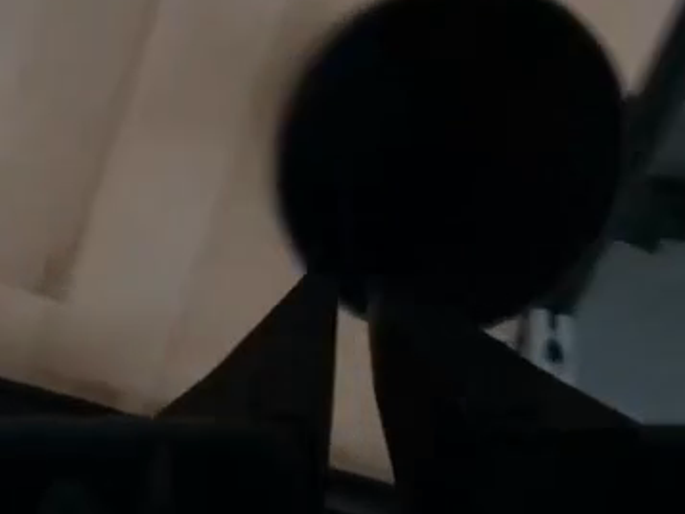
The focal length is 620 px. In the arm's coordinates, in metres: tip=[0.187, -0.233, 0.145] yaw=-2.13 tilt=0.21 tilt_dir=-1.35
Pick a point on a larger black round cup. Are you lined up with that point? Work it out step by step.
Larger black round cup: at (480, 54)
Spot straight below the gripper: (266, 166)
Offset right in the picture ≈ 0.031 m
Offset up in the picture ≈ 0.043 m
Picture right, in the arm's axes = (cos(yaw), sin(yaw)) = (cos(-2.13), sin(-2.13)) = (-0.531, -0.848)
Picture up, in the arm's axes = (-sin(yaw), cos(yaw)) = (0.848, -0.531)
Move = offset right × picture right + offset up × picture up = 0.031 × (-0.531, -0.848) + 0.043 × (0.848, -0.531) = (0.020, -0.049) m
New position = tip + move = (0.187, -0.233) + (0.020, -0.049) = (0.207, -0.282) m
Distance to move = √(0.020² + (-0.049)²) = 0.053 m
Lined up (within 0.02 m)? 0.053 ≥ 0.02, so no
